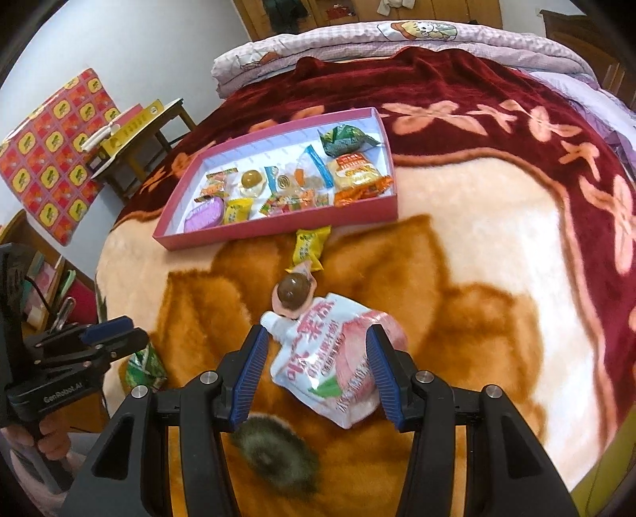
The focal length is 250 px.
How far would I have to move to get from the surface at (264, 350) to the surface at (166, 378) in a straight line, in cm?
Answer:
~15.9 cm
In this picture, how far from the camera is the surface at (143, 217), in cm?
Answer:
~36.8 cm
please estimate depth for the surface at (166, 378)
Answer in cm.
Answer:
~18.6 cm
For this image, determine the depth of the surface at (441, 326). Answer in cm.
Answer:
~15.1 cm
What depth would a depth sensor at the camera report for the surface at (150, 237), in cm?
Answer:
~31.9 cm
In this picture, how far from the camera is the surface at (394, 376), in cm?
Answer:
~7.9 cm
